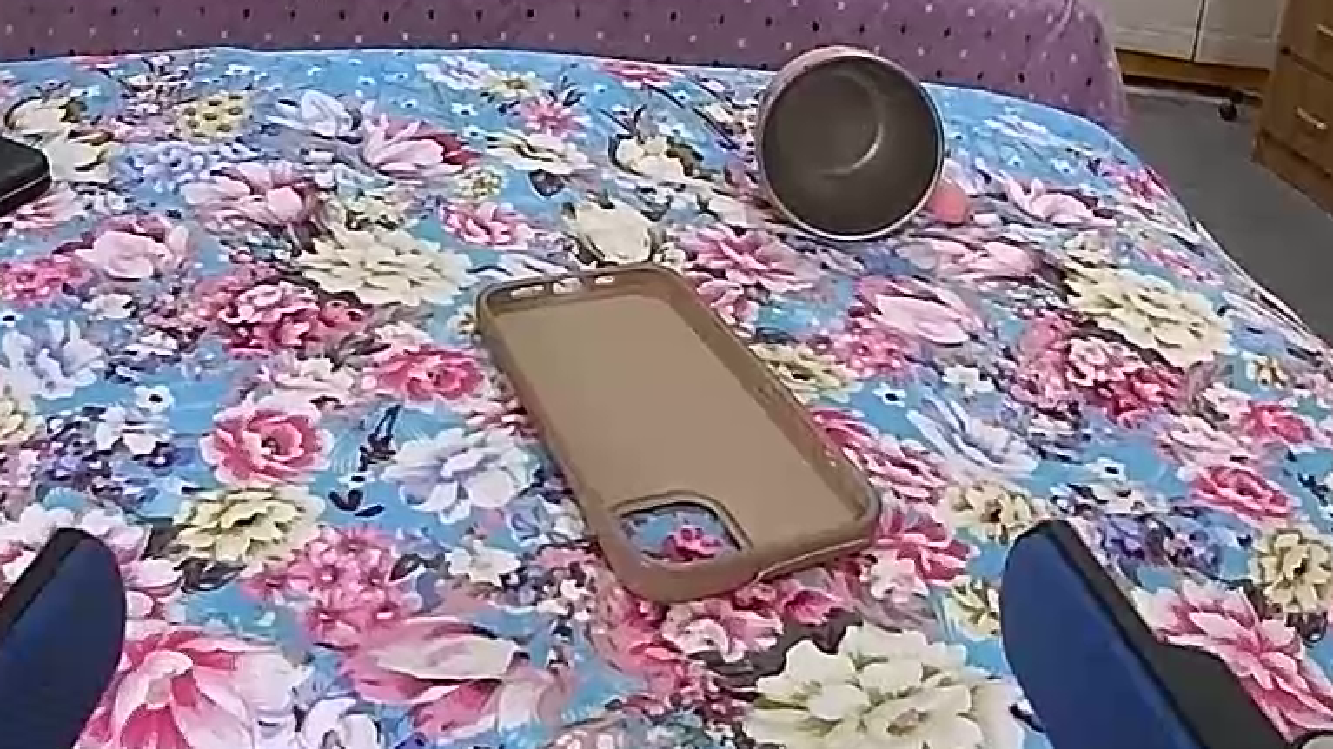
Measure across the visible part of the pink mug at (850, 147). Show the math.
Physical span ≈ 8.0 cm
Edge pixels: (763, 107), (934, 185)
Span in the image = √((934 - 763)² + (185 - 107)²) = 188 px
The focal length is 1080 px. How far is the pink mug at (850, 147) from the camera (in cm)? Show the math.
Distance from the camera = focal length · physical span / span in the image = 1080 · 8.0 / 188 = 46.0 cm
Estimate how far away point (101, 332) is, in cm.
34.4
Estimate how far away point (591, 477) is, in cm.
28.9
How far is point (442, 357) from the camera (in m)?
0.344
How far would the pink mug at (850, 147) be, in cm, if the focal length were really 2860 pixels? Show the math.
Distance from the camera = focal length · physical span / span in the image = 2860 · 8.0 / 188 = 121.7 cm
